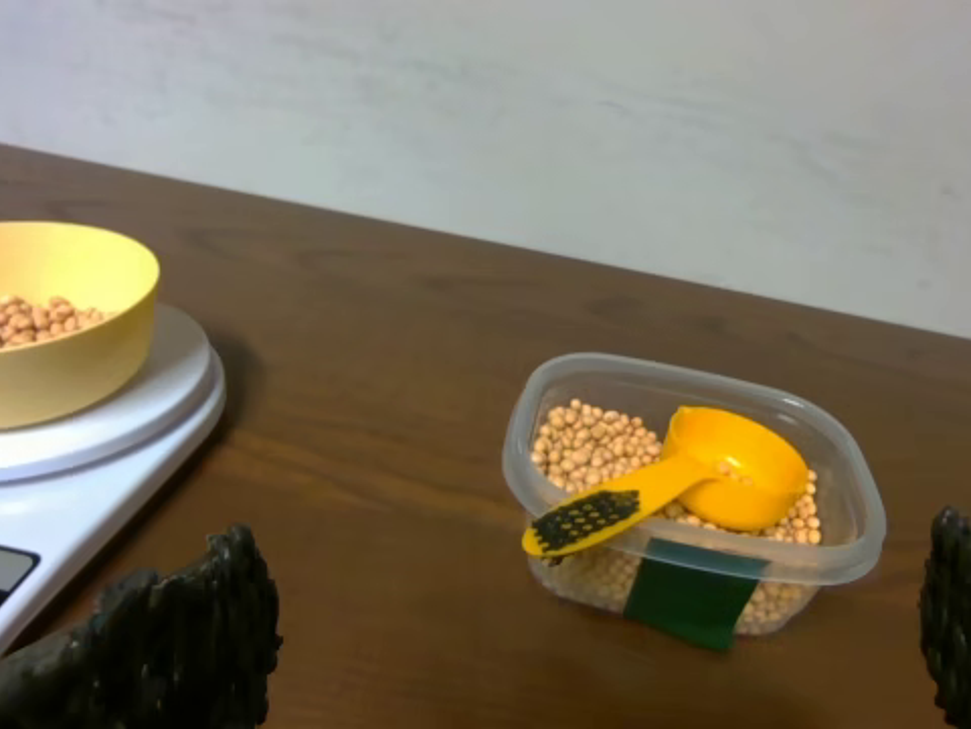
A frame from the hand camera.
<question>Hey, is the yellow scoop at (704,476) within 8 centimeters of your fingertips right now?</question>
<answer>No.</answer>
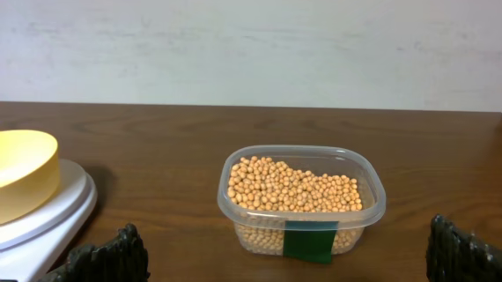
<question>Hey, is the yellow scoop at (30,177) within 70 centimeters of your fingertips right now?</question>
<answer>Yes.</answer>
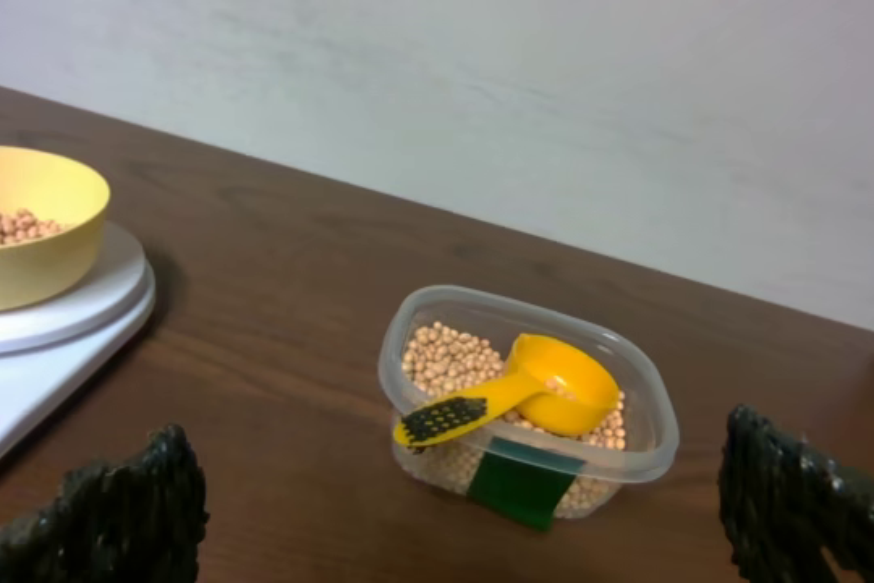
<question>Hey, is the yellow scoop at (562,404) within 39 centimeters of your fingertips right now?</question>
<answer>Yes.</answer>
